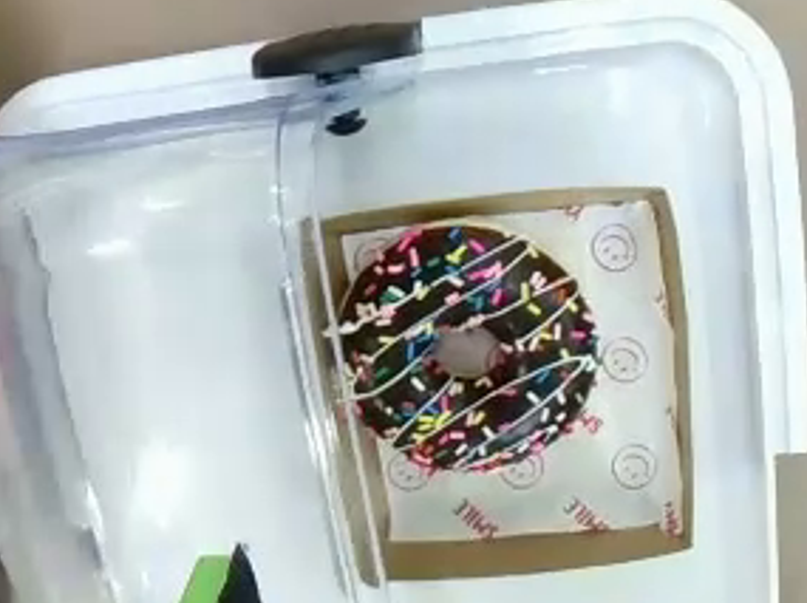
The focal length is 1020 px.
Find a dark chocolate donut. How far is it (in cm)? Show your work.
Location: (465, 326)
Edge pixels: (341, 346), (596, 346)
Apparent span = 596 - 341 = 255 px
True span ≈ 9.0 cm
Depth = focal length × true span / apparent span = 1020 × 9.0 / 255 = 36.0 cm
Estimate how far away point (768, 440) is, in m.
0.381
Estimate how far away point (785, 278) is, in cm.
36.4
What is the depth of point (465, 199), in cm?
35.1
